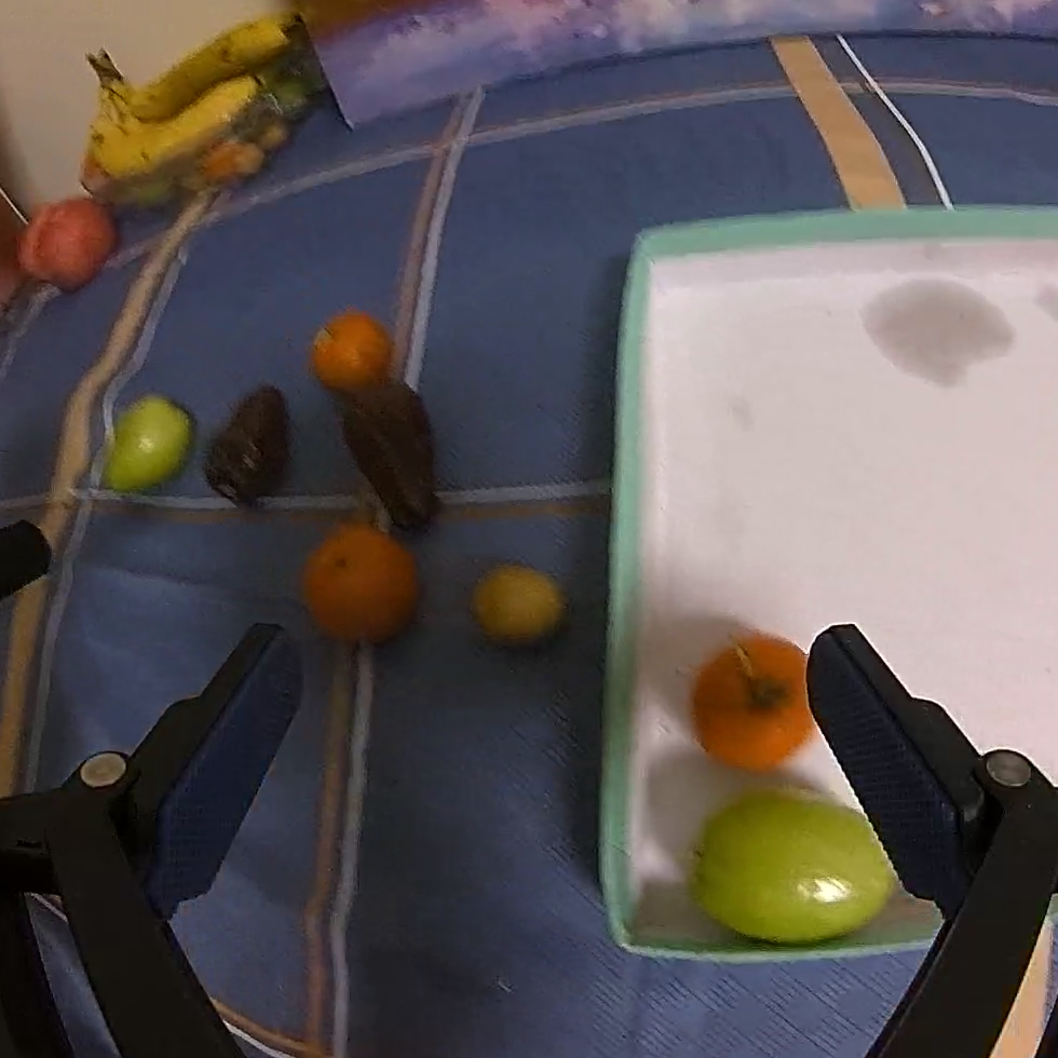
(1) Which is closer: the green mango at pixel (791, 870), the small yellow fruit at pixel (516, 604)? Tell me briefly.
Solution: I'd say the green mango.
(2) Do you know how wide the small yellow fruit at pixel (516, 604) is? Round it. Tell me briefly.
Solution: Roughly 3 centimeters.
